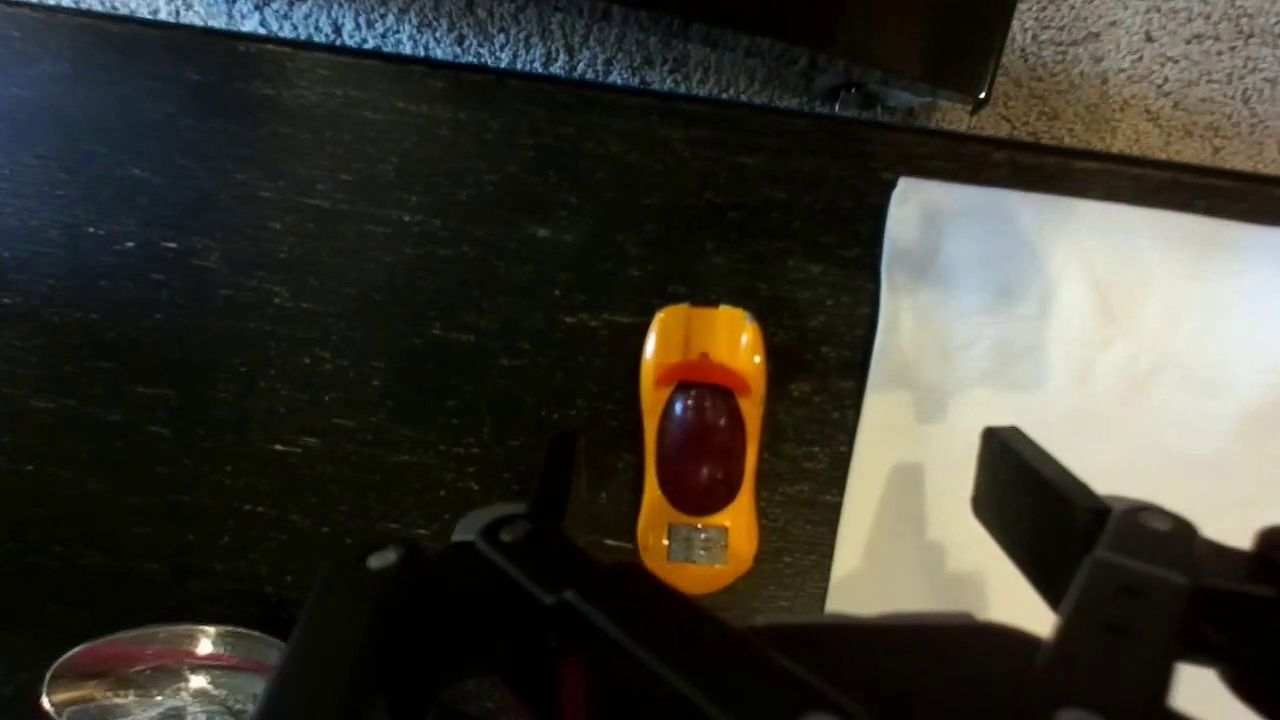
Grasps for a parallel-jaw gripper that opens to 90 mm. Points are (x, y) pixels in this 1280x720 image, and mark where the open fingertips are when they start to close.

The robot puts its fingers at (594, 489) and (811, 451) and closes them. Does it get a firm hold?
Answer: Yes

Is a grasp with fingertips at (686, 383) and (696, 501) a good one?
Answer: No

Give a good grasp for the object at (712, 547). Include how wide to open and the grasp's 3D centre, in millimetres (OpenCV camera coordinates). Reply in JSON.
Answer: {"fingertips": [[602, 440], [803, 445]], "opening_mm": 51, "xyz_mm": [14, 20, 187]}

